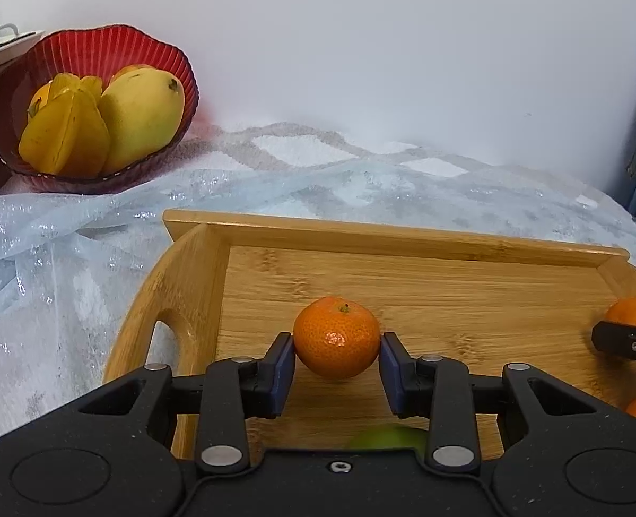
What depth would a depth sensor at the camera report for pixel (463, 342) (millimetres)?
207 millimetres.

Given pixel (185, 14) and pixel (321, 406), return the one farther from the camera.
Pixel (185, 14).

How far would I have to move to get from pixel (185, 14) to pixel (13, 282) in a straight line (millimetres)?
371 millimetres.

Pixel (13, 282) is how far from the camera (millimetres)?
196 millimetres.

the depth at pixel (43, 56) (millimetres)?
304 millimetres.

